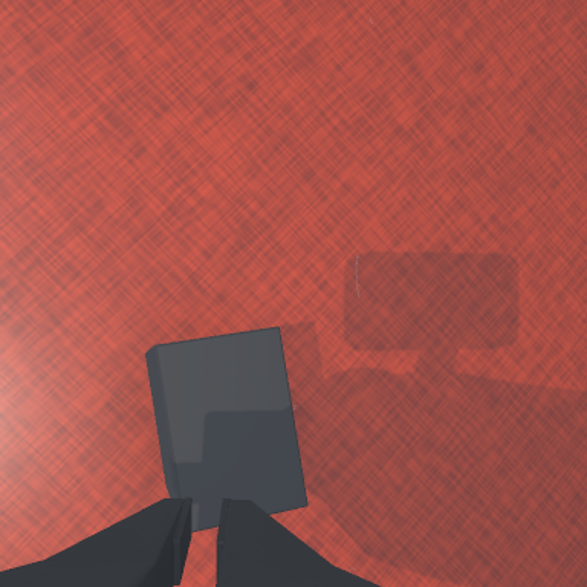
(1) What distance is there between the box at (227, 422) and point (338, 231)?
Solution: Approx. 0.147m.
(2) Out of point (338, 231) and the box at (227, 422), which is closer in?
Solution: The box at (227, 422).
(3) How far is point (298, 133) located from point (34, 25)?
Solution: Approx. 0.137m.
